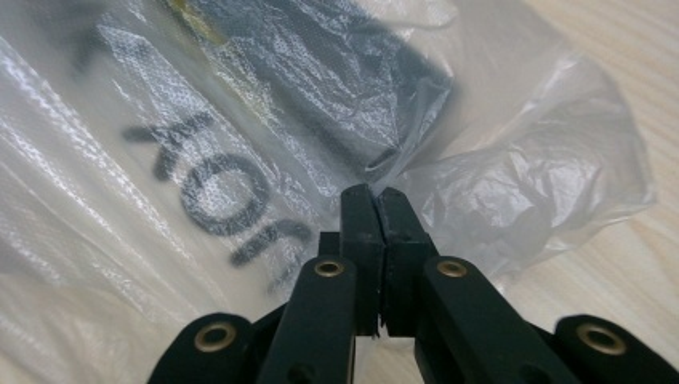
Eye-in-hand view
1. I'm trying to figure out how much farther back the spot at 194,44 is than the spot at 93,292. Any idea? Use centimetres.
4.3
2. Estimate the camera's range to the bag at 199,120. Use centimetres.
18.0
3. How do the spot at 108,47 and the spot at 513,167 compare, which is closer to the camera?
spot at 513,167
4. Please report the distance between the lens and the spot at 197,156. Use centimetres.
17.5
